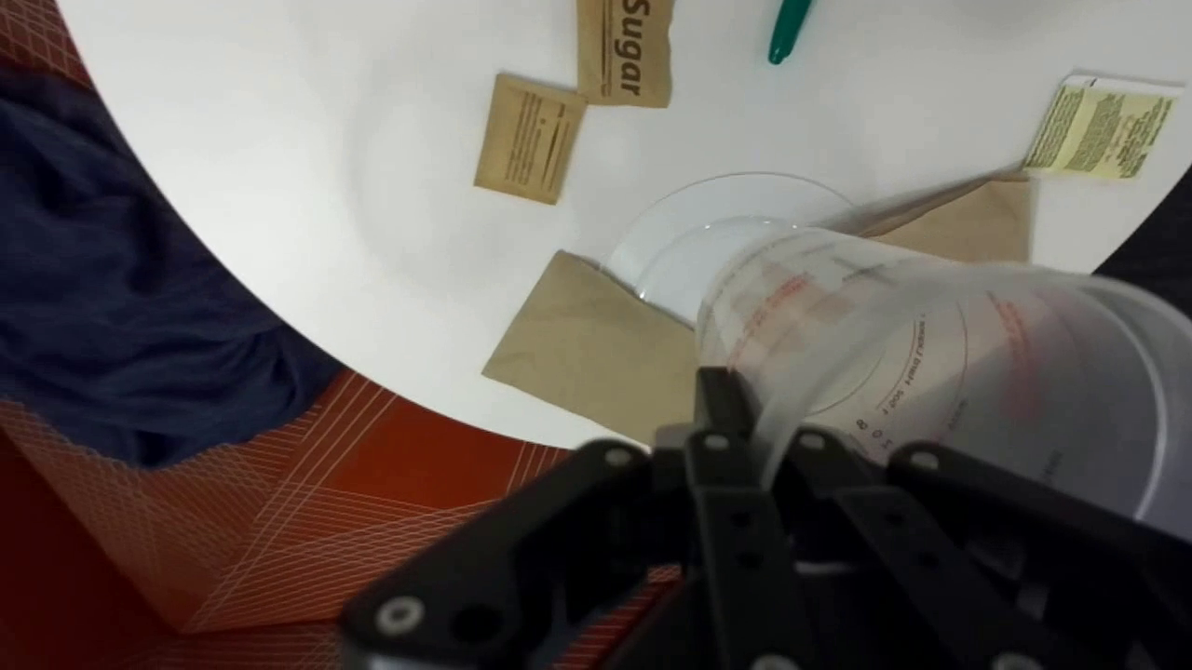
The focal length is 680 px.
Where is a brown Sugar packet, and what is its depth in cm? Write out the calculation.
Pixel: (610, 54)
Opposite edges: (578, 53), (670, 53)
Span in the image = 670 - 578 = 92 px
Actual span: about 4.6 cm
Depth = focal length * actual span / span in the image = 680 * 4.6 / 92 = 34.0 cm
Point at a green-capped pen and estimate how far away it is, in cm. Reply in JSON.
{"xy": [784, 33], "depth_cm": 33.2}
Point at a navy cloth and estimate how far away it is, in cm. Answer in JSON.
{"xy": [151, 359], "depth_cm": 71.2}
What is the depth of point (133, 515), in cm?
90.8
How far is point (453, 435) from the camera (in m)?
0.837
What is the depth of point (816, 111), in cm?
36.1
